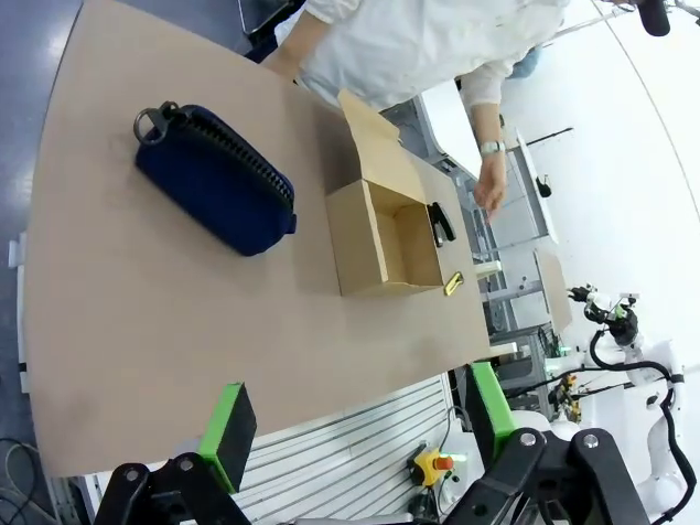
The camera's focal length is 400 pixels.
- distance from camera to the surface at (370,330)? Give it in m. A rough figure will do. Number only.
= 0.71
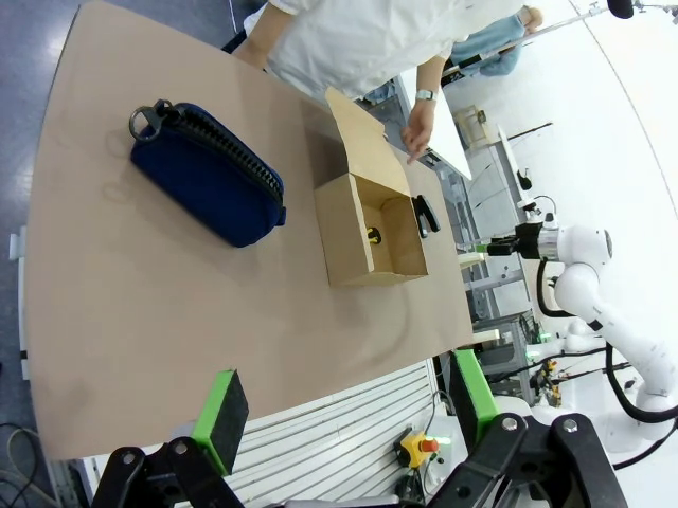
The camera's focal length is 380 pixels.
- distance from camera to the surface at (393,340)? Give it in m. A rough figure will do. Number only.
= 0.79
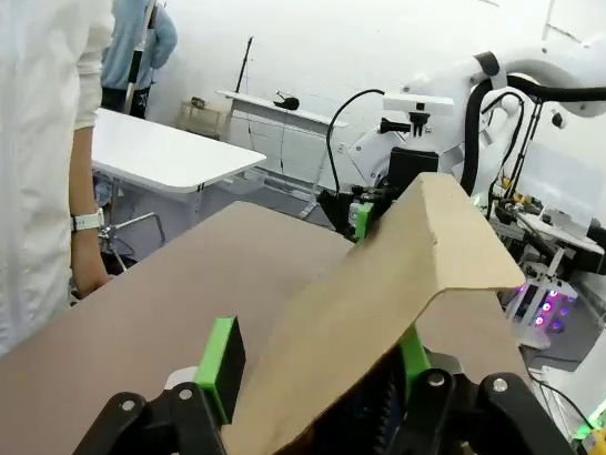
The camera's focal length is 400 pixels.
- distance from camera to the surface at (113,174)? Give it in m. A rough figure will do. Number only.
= 0.85
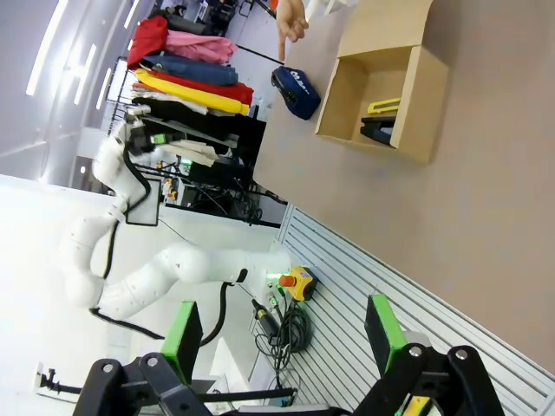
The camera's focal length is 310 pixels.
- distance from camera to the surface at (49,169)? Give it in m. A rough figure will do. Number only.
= 3.71
